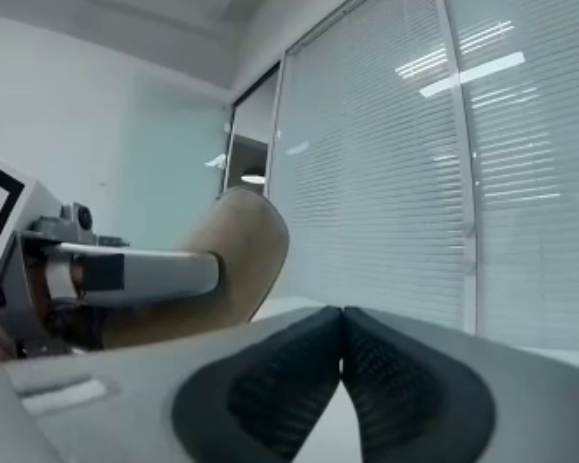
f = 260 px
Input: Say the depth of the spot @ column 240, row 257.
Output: 0.20 m.
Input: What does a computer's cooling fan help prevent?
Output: It helps prevent the computer's components from overheating.
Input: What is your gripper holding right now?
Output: My gripper doesn't appear to be holding anything.
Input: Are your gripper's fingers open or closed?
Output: They are closed, with their tips meeting.
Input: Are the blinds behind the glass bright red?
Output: No, the blinds are a pale whitish grey.
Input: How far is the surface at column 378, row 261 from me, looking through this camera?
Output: 0.86 m.
